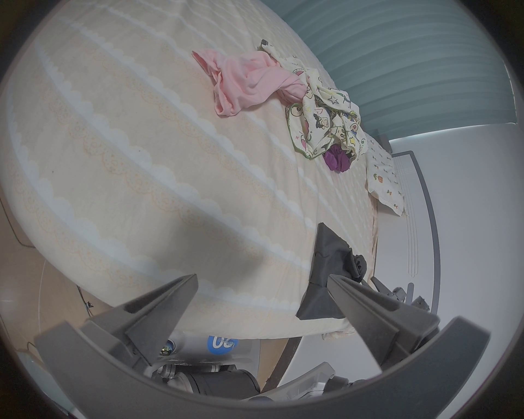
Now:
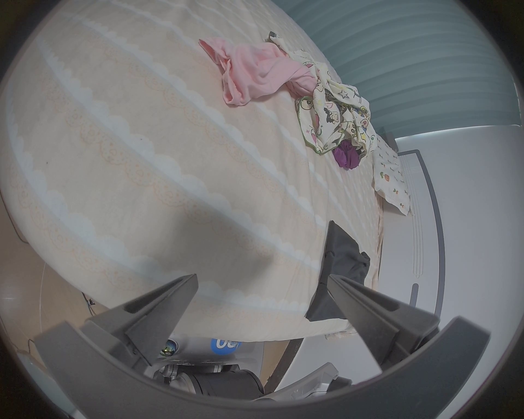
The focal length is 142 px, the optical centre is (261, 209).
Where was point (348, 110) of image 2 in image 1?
[338, 116]
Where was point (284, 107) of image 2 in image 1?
[274, 115]
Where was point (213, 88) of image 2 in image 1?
[205, 100]
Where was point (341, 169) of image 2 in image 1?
[332, 172]
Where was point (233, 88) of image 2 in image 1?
[224, 100]
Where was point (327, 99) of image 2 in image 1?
[318, 105]
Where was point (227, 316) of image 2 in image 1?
[219, 312]
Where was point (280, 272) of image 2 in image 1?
[270, 272]
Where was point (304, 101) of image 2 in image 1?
[294, 108]
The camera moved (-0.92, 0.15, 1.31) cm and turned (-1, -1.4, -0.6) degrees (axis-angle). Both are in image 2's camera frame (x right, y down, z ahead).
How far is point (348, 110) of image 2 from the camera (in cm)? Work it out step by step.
Same point in image 1: (338, 116)
Lens distortion: too large to triangulate
Estimated depth ≈ 25.7 cm
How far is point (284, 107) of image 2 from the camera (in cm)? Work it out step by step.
Same point in image 1: (274, 115)
Lens distortion: too large to triangulate
Estimated depth ≈ 21.0 cm
